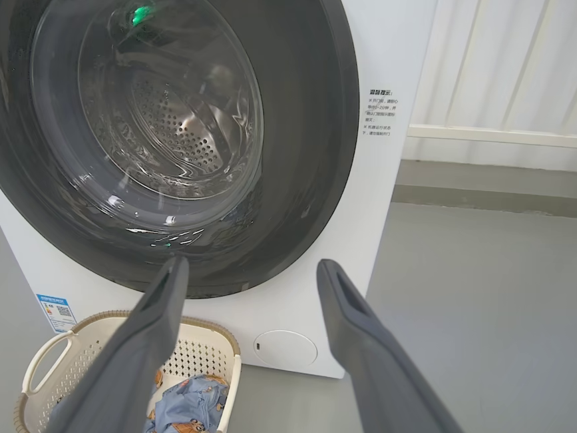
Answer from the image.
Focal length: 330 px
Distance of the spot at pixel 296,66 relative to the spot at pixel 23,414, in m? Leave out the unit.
0.520
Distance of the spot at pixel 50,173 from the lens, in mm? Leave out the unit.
393
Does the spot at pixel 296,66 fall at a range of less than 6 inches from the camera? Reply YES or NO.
NO
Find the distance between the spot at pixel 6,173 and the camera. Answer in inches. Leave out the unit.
14.9
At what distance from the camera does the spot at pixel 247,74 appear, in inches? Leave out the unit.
13.0
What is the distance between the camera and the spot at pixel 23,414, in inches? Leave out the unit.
14.5
